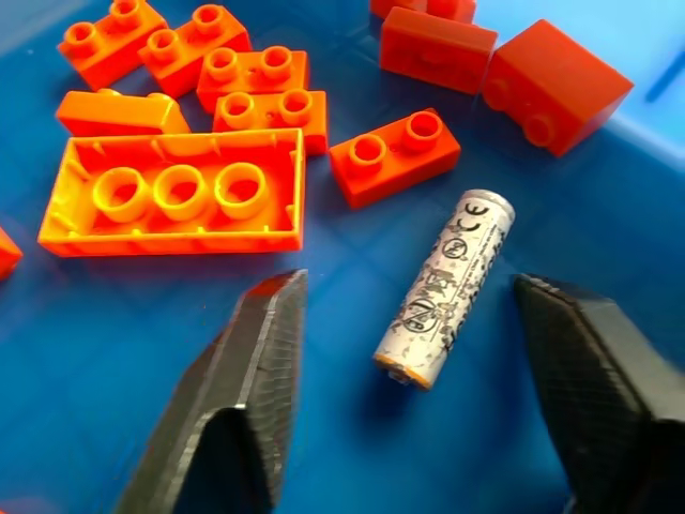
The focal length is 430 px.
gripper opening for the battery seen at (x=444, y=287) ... 0.013 m
